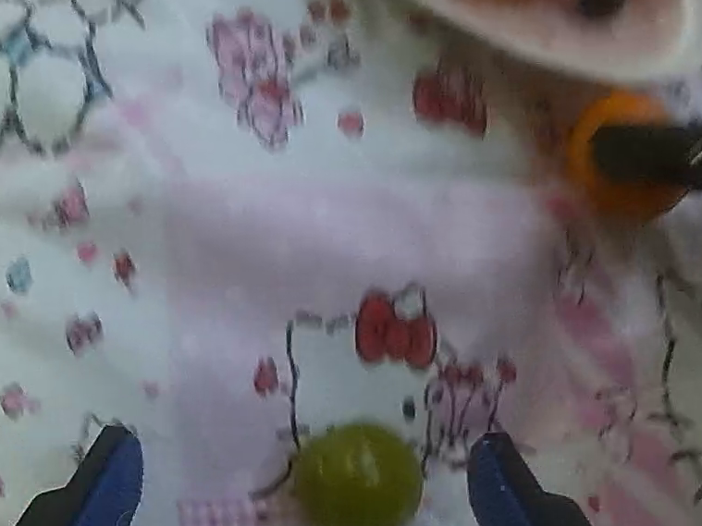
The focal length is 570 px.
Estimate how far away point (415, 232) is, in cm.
16.3
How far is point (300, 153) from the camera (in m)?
0.163
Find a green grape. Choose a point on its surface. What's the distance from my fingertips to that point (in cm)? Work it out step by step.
Where the fingertips would meet: at (302, 441), depth ≈ 13.1 cm
Green grape: at (358, 481), depth ≈ 12.6 cm
Forward = object depth - fingertip depth = 12.6 - 13.1 = -0.5 cm
Right of the fingertips ≈ 1.3 cm
Down from the fingertips ≈ 0.8 cm
Distance = √(forward² + right² + down²) = √((-0.5)² + 1.3² + 0.8²) = 1.6 cm
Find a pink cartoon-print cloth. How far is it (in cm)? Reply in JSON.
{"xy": [122, 151], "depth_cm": 14.5}
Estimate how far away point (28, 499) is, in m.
0.123
